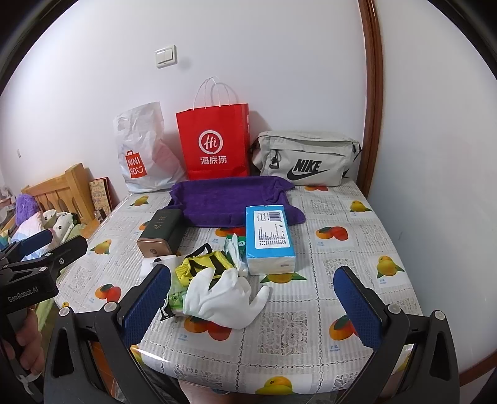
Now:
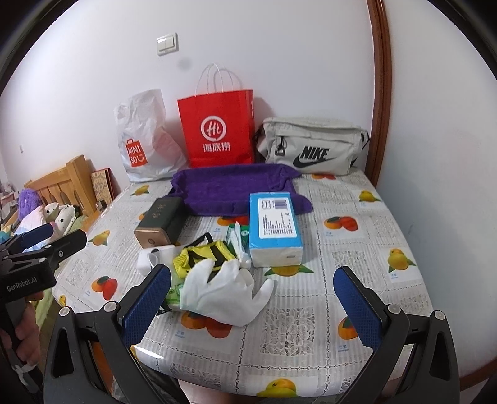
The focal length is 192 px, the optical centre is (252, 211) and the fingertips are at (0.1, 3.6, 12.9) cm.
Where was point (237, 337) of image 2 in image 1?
[236, 339]
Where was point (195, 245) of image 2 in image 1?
[196, 255]
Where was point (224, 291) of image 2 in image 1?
[224, 298]
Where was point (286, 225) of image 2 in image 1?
[280, 236]
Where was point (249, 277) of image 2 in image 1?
[246, 285]
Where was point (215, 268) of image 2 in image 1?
[215, 276]
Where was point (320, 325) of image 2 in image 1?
[312, 327]
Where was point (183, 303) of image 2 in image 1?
[186, 309]
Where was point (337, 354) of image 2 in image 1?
[329, 353]
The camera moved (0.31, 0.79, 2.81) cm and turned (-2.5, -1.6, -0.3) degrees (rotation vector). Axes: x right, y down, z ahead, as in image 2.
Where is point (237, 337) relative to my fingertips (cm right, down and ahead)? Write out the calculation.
Same point in image 1: (236, 339)
Lens distortion: too large to triangulate
Depth by eye ≈ 23.5 cm
Right of the camera ≈ -2.2 cm
Down from the camera ≈ 18.3 cm
From the fingertips = (right, down, depth) - fingertips = (-2.2, 18.3, 23.5) - (0.1, 3.6, 12.9) = (-2.3, 14.7, 10.6) cm
Would the fingertips close on that exact spot? no
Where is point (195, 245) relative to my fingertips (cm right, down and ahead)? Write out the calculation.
Same point in image 1: (196, 255)
Lens distortion: small
Without the rotation = (196, 255) rotated by (2.5, 1.6, 0.3) degrees = (202, 246)
Parallax in x = 202 - 195 = 7 px, too small to triangulate
Depth by eye ≈ 34.8 cm
Right of the camera ≈ -10.8 cm
Down from the camera ≈ 6.5 cm
From the fingertips = (right, down, depth) - fingertips = (-10.8, 6.5, 34.8) - (0.1, 3.6, 12.9) = (-10.9, 2.9, 21.9) cm
Would the fingertips close on that exact spot? no
